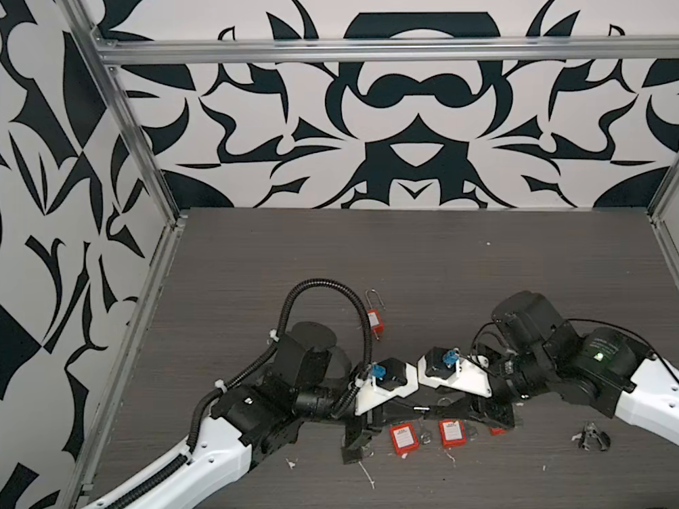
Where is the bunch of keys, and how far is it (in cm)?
(589, 433), 88.5 cm
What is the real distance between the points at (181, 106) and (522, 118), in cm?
71.9
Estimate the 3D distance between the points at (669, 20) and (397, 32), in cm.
50.3
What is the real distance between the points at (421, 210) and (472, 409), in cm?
69.2
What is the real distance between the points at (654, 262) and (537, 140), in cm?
39.4
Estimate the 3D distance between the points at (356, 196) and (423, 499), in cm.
70.9
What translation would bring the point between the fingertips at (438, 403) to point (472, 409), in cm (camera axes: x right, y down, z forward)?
3.5, -1.6, -8.3
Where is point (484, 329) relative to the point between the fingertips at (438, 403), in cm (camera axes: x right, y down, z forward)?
5.0, -11.5, -8.6
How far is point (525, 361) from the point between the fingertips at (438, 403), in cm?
16.5
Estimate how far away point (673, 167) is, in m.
1.187
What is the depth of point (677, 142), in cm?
114.6
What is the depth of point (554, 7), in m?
0.921
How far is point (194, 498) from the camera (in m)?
0.512
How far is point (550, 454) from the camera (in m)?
0.872
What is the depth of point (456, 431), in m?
0.877
